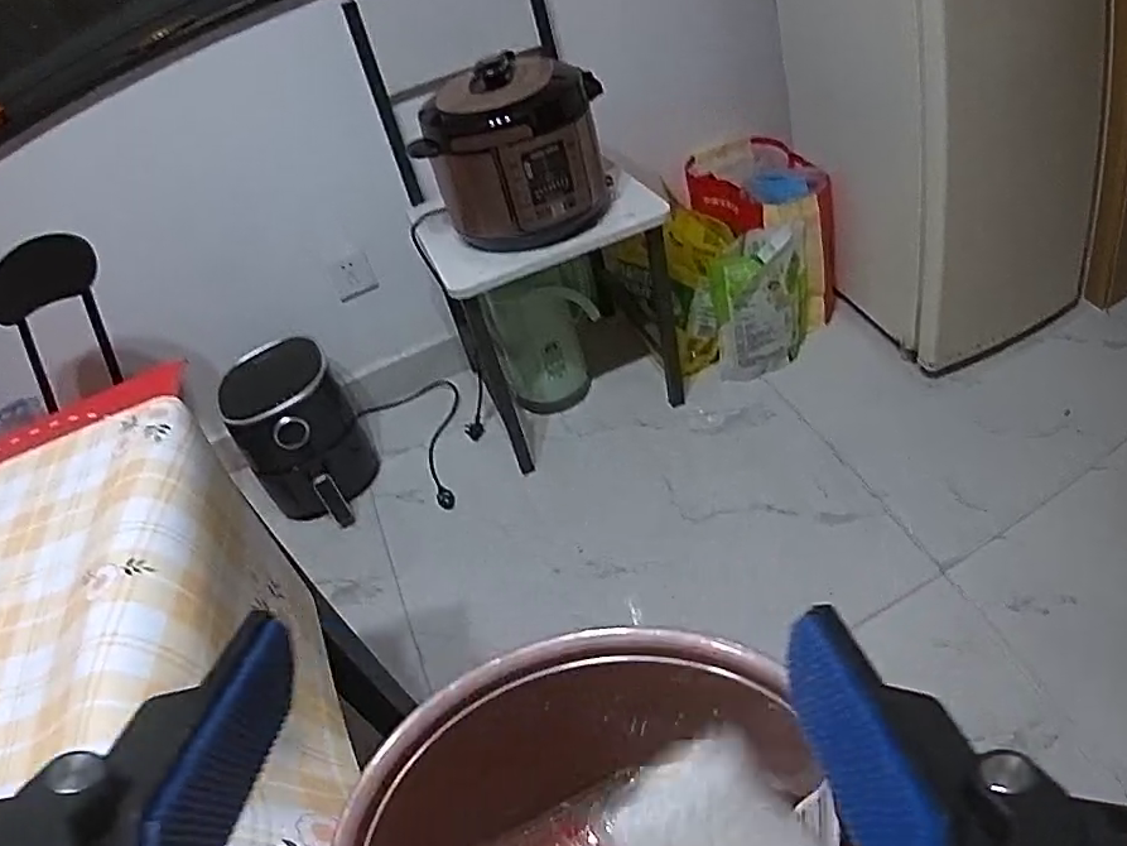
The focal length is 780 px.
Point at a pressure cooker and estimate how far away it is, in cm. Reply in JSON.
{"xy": [507, 137], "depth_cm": 107.4}
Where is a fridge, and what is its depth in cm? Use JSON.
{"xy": [942, 51], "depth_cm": 94.5}
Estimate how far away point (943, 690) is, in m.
0.935
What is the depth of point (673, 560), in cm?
124.1
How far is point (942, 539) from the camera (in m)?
1.120
